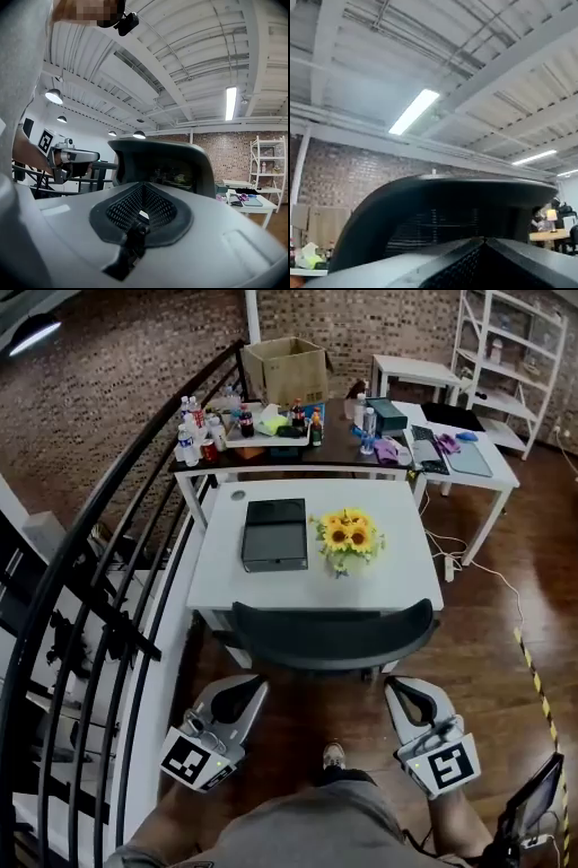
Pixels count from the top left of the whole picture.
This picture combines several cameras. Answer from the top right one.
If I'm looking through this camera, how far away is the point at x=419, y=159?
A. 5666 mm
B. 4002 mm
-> B
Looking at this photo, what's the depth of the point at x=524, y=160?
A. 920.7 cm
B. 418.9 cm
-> B
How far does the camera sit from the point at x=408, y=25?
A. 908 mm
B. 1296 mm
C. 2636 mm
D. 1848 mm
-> D
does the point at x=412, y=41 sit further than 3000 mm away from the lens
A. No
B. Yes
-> A
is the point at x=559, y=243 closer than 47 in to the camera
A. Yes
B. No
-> B
